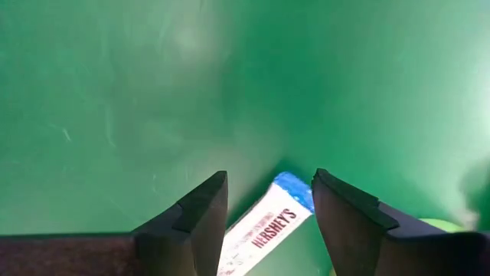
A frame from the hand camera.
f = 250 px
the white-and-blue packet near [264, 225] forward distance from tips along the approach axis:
1.8 centimetres
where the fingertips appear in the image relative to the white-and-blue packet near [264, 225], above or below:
above
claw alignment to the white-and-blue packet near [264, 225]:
0.1 centimetres to the left, then 4.0 centimetres down
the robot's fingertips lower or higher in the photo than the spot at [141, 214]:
higher
